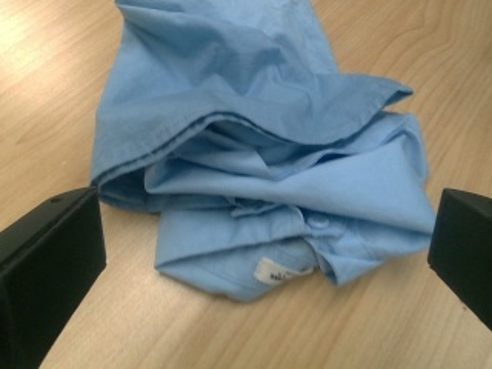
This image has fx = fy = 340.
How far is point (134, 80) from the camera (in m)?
0.20
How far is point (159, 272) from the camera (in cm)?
19.0
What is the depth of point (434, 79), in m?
0.26
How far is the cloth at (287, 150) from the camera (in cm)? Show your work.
Actual size ≈ 18.0 cm
Endpoints: (94, 150), (423, 150)
Apparent size = 423 − 94 = 329 px
Depth = focal length × actual size / apparent size = 340 × 18.0 / 329 = 18.6 cm
